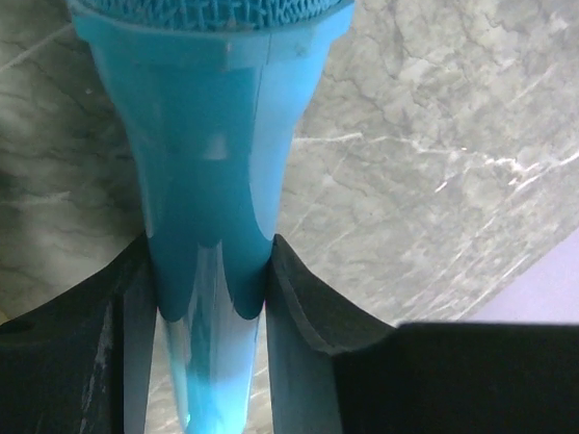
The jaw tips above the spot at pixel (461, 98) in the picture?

No

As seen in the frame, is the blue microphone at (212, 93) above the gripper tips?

Yes

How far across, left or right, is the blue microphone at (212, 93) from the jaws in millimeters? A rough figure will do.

Right by 3 millimeters

